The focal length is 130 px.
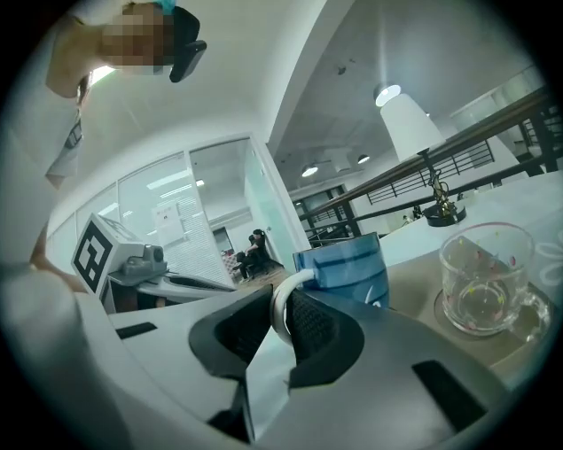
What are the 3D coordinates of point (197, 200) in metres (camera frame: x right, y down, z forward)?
(-0.988, -0.284, 1.413)

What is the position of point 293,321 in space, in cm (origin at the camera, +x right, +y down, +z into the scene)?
(0.9, 7.7, 9.3)

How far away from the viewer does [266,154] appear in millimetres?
1700

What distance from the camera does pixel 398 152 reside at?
28.6 cm

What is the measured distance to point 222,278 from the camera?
1401 millimetres

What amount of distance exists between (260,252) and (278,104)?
3313 millimetres

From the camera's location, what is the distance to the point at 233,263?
11.786ft

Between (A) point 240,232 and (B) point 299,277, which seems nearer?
(B) point 299,277

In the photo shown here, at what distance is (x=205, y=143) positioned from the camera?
151.0 cm

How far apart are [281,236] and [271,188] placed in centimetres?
71.8

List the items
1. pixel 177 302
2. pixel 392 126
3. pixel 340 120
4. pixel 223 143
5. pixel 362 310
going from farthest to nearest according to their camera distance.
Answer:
pixel 340 120 > pixel 223 143 > pixel 392 126 > pixel 177 302 > pixel 362 310

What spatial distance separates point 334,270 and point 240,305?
6.9cm

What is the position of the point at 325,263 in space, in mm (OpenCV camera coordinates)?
(33, 29, 97)

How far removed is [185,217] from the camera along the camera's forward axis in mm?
1355

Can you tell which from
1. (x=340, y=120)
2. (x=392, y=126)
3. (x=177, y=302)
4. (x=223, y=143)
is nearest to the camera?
(x=177, y=302)

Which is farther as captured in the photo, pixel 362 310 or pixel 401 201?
pixel 401 201

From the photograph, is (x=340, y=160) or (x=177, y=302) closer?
(x=177, y=302)

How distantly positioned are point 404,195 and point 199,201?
585.1 centimetres

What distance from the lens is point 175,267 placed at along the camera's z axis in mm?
1251

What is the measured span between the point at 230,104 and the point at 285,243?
2.46 metres

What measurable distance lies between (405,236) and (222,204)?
169.49 inches

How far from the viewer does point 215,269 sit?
4.555 ft

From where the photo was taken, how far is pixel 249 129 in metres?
1.70
